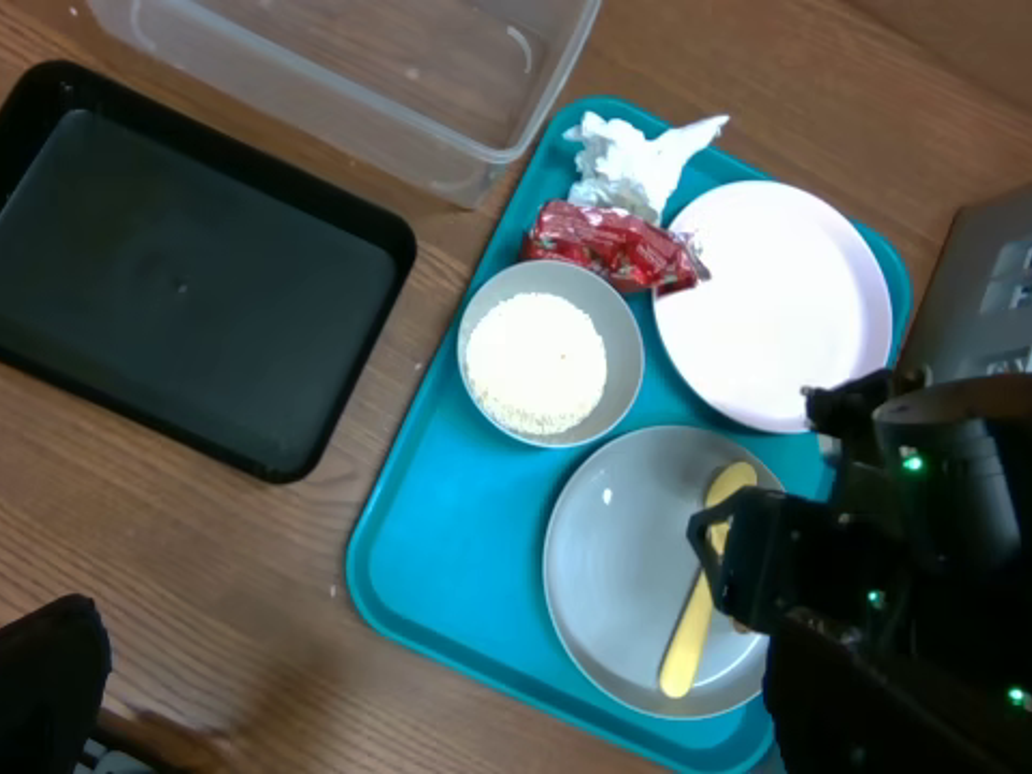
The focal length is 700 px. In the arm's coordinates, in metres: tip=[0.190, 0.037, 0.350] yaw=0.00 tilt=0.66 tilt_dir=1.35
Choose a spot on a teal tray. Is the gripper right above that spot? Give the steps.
Teal tray: at (443, 557)
Spot straight below the gripper: (340, 544)
Gap right in the image ~ 0.066 m
Gap up in the image ~ -0.008 m
Image right, in the arm's axes = (cos(yaw), sin(yaw)) = (cos(0.00), sin(0.00)) = (1.000, 0.000)
Image up, in the arm's axes = (-sin(yaw), cos(yaw)) = (0.000, 1.000)
Move = gap right * image right + gap up * image up = 0.066 * (1.000, 0.000) + (-0.008) * (0.000, 1.000) = (0.066, -0.008) m
Goal = tip + move = (0.190, 0.037) + (0.066, -0.008) = (0.256, 0.029) m
Length of the move = sqrt(0.066**2 + (-0.008)**2) = 0.066 m
Lined up (within 0.02 m)? 0.066 >= 0.02, so no
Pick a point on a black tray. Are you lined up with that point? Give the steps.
Black tray: at (132, 256)
Spot straight below the gripper: (340, 544)
Gap right in the image ~ -0.142 m
Gap up in the image ~ 0.184 m
Image right, in the arm's axes = (cos(yaw), sin(yaw)) = (cos(0.00), sin(0.00)) = (1.000, 0.000)
Image up, in the arm's axes = (-sin(yaw), cos(yaw)) = (0.000, 1.000)
Move = gap right * image right + gap up * image up = -0.142 * (1.000, 0.000) + 0.184 * (0.000, 1.000) = (-0.142, 0.184) m
Goal = tip + move = (0.190, 0.037) + (-0.142, 0.184) = (0.048, 0.221) m
Length of the move = sqrt((-0.142)**2 + 0.184**2) = 0.232 m
Lined up (within 0.02 m)? 0.232 >= 0.02, so no
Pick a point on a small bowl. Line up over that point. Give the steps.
Small bowl: at (553, 278)
Spot straight below the gripper: (340, 544)
Gap right in the image ~ 0.132 m
Gap up in the image ~ 0.172 m
Image right, in the arm's axes = (cos(yaw), sin(yaw)) = (cos(0.00), sin(0.00)) = (1.000, 0.000)
Image up, in the arm's axes = (-sin(yaw), cos(yaw)) = (0.000, 1.000)
Move = gap right * image right + gap up * image up = 0.132 * (1.000, 0.000) + 0.172 * (0.000, 1.000) = (0.132, 0.172) m
Goal = tip + move = (0.190, 0.037) + (0.132, 0.172) = (0.322, 0.209) m
Length of the move = sqrt(0.132**2 + 0.172**2) = 0.217 m
Already lined up (within 0.02 m)? 0.217 >= 0.02, so no
